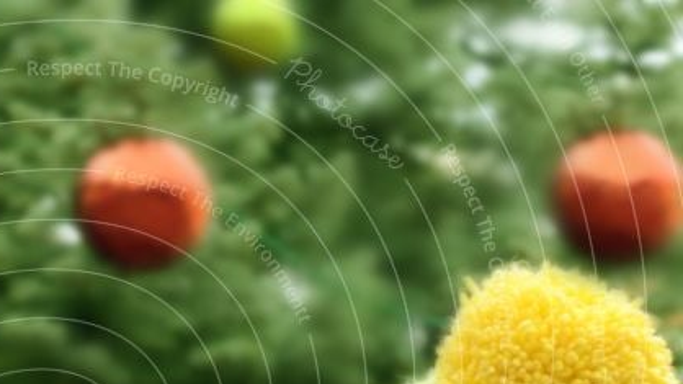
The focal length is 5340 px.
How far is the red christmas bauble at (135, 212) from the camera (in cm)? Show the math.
Opposite edges: (74, 203), (213, 203)
Actual size ≈ 7.9 cm
Size in the image = 213 − 74 = 139 px
Depth = focal length × actual size / size in the image = 5340 × 7.9 / 139 = 303.5 cm
